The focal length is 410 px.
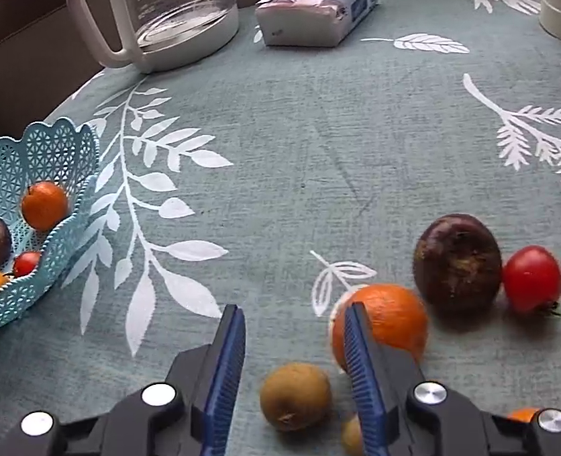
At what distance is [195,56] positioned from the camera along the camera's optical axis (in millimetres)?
457

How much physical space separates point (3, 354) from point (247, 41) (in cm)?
41.0

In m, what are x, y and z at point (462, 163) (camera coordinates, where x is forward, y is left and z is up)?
(0.228, -0.108, 0.038)

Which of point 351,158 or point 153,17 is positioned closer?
point 351,158

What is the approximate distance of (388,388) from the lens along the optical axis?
80 mm

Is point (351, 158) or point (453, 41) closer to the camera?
point (351, 158)

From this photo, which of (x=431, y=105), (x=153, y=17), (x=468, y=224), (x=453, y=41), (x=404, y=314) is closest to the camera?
(x=404, y=314)

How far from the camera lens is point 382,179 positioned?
238mm

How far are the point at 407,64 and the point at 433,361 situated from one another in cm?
24.8

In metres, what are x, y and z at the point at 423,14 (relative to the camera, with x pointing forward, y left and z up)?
(0.391, -0.156, 0.234)

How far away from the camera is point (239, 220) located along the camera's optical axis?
0.810 ft

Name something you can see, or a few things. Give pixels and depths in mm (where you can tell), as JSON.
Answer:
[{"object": "tissue pack", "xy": [317, 2], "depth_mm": 358}, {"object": "small brown kiwi-like fruit", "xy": [294, 397], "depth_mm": 143}, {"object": "dark purple-brown fruit", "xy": [460, 268], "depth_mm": 160}, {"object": "cherry tomato", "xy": [532, 279], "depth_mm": 145}, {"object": "orange", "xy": [515, 416]}, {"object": "leaf-print tablecloth", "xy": [433, 116], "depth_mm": 262}]

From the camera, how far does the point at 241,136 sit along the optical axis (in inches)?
12.04

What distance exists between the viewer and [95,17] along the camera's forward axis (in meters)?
0.667

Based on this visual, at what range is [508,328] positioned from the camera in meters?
0.156

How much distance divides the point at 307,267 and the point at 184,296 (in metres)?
0.069

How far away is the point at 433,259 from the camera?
16.3cm

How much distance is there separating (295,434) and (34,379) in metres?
0.154
